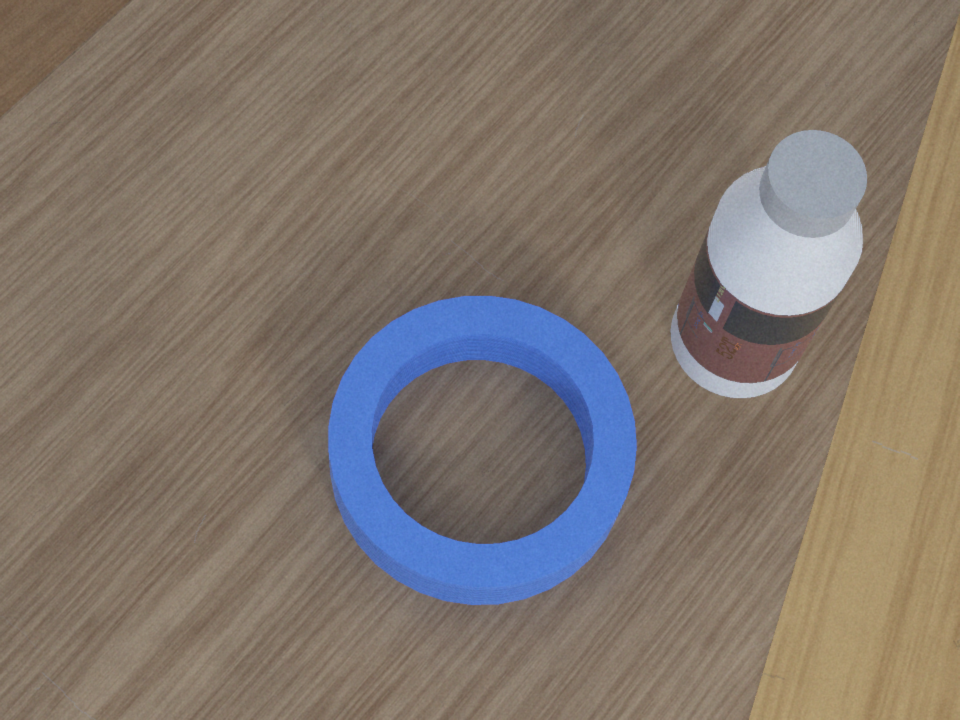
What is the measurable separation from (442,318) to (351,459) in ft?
0.199

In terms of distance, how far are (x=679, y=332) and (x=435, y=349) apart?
0.288 ft

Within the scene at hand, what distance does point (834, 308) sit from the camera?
2.106 ft

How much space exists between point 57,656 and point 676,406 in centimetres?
23.2

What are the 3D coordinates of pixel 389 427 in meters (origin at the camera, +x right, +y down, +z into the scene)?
(-0.032, 0.024, 0.614)

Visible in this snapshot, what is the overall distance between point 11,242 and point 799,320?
28.6 cm

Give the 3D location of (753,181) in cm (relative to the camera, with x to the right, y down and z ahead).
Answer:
(8.6, -5.6, 54.2)

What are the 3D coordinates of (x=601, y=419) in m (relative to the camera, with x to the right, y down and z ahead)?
(0.042, 0.020, 0.594)

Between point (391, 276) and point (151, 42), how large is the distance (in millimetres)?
135

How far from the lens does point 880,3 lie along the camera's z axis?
0.694 meters

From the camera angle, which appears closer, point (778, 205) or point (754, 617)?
point (778, 205)

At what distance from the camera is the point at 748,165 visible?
0.663 m

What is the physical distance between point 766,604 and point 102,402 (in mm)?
243

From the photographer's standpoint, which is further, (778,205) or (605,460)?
(605,460)

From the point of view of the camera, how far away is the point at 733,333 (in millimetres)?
579

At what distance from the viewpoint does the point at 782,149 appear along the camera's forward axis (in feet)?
1.710

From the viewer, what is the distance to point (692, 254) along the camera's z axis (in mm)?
647

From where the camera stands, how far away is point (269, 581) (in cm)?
59.0

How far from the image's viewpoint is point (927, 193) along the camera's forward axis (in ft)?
2.173

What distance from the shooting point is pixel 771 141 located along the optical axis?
2.189ft
